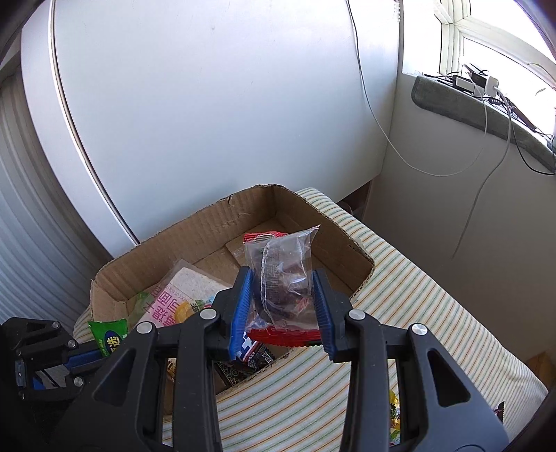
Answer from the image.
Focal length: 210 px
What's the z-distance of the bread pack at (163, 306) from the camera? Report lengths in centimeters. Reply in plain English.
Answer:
The bread pack at (163, 306) sits 16.3 cm from the camera.
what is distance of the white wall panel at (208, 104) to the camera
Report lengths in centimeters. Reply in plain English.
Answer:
Relative to the camera, the white wall panel at (208, 104) sits at a depth of 20.6 cm.
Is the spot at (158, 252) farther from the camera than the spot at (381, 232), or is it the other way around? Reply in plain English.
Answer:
Given the spot at (158, 252) and the spot at (381, 232), the farther one from the lens is the spot at (381, 232).
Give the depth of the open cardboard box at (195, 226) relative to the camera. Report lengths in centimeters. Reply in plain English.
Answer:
The z-distance from the camera to the open cardboard box at (195, 226) is 23.1 cm.
